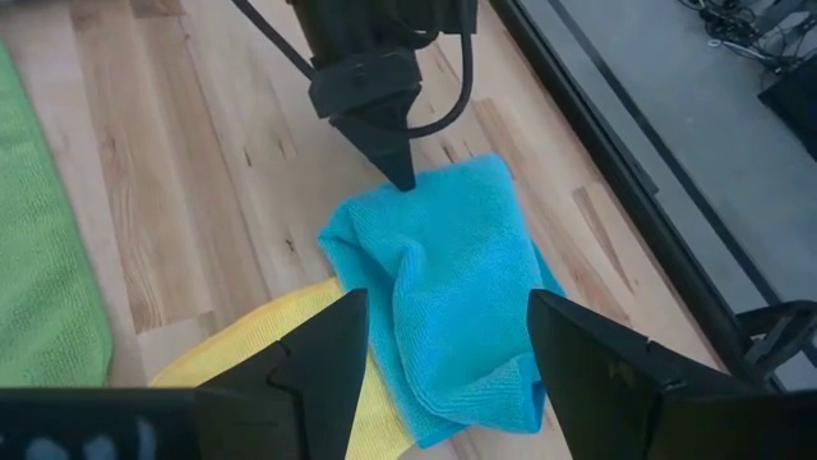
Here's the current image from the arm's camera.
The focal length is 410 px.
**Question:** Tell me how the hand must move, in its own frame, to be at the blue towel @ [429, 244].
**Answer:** Right: 1 mm; down: 52 mm; forward: 166 mm.

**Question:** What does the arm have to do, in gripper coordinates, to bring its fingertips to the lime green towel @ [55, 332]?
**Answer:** Left: 214 mm; down: 81 mm; forward: 102 mm.

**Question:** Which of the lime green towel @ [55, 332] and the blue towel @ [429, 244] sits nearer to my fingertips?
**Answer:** The blue towel.

